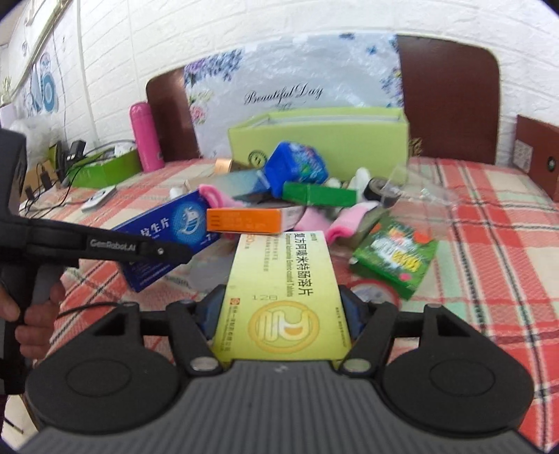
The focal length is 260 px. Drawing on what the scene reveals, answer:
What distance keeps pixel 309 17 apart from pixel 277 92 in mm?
186

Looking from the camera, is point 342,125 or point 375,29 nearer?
point 342,125

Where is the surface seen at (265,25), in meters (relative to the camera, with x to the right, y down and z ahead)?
(-0.031, -0.433, 0.439)

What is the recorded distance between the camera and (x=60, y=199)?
1.905ft

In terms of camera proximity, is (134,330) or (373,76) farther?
(373,76)

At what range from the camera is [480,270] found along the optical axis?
190 millimetres

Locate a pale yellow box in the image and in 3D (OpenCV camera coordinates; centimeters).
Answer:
(279,290), at (0.0, 3.2, 12.5)

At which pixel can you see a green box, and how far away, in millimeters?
(320, 195), 265 millimeters

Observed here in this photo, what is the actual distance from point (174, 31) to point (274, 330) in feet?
2.41

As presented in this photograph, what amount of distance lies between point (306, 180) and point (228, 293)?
213 mm

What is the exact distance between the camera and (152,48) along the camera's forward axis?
0.54 m

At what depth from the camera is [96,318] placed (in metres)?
0.20

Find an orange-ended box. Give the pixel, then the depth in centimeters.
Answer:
[244, 219], 19.8 centimeters

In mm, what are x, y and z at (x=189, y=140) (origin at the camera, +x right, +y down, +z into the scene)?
(-240, -227, 636)

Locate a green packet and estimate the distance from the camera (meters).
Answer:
[394,260], 0.194 meters

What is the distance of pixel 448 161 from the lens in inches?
15.60

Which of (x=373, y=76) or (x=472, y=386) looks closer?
(x=472, y=386)

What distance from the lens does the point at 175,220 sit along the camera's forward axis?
21.9cm

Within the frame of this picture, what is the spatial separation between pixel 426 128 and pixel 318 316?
46.9 centimetres

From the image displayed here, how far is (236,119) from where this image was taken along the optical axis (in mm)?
558

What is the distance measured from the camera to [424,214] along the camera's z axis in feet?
0.93
